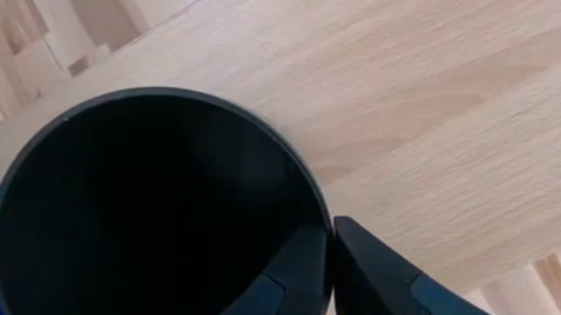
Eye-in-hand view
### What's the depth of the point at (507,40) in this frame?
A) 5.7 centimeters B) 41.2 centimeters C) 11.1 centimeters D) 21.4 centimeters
D)

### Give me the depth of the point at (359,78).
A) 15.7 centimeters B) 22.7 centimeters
B)

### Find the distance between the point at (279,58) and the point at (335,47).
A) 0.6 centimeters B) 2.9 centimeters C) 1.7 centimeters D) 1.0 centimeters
B)

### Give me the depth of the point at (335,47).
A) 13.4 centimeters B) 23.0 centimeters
B)

